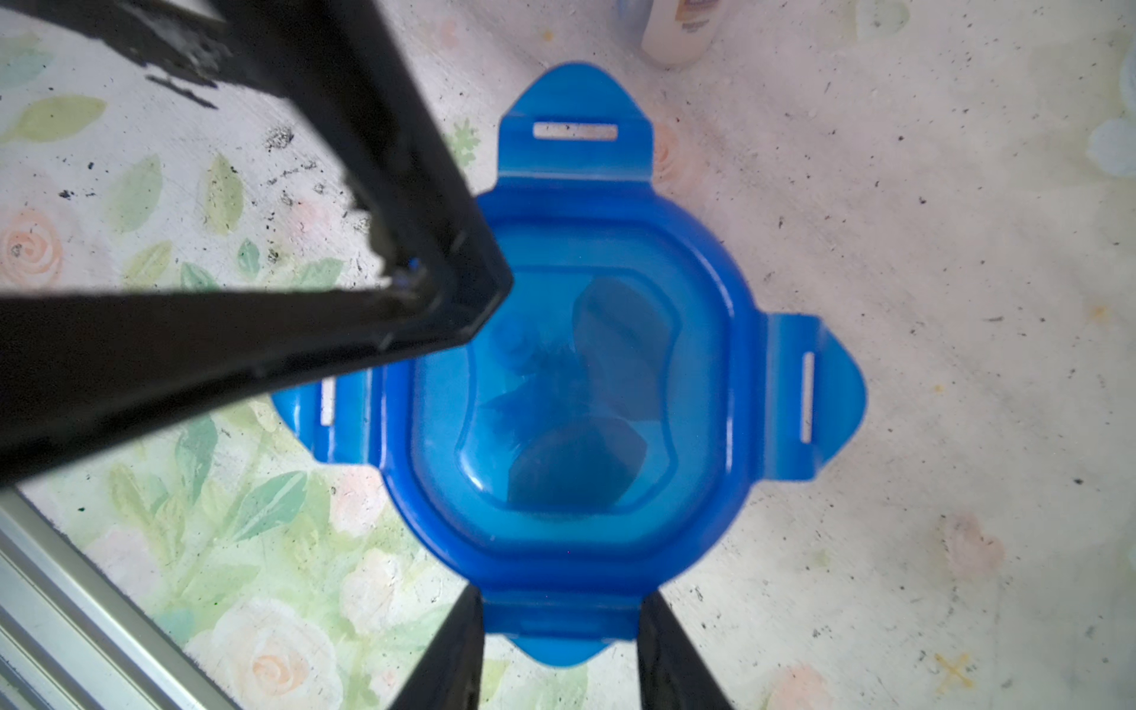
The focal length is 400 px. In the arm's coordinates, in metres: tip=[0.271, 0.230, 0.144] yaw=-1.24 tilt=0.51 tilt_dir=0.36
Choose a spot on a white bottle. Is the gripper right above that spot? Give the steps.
White bottle: pixel (678, 28)
Spot straight below the gripper: (560, 585)
Offset right in the picture ~ 0.061 m
Offset up in the picture ~ 0.229 m
Picture right, in the arm's axes = (cos(yaw), sin(yaw)) = (cos(-1.24), sin(-1.24)) = (0.325, -0.946)
Picture up, in the arm's axes = (-sin(yaw), cos(yaw)) = (0.946, 0.325)
Move = offset right * picture right + offset up * picture up = 0.061 * (0.325, -0.946) + 0.229 * (0.946, 0.325) = (0.236, 0.017) m
Target = tip + move = (0.271, 0.230) + (0.236, 0.017) = (0.507, 0.247) m
Length of the move = sqrt(0.236**2 + 0.017**2) = 0.237 m
Lined up (within 0.02 m)? 0.237 >= 0.02, so no
